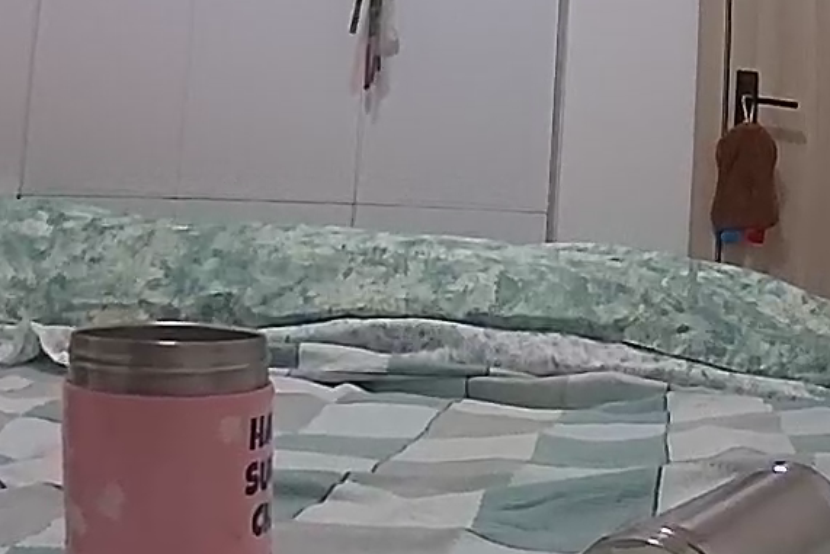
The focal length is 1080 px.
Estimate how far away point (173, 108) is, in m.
2.331
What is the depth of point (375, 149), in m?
2.296
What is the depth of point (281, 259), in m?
1.206
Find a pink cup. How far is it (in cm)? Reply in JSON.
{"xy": [169, 404], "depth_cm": 36.0}
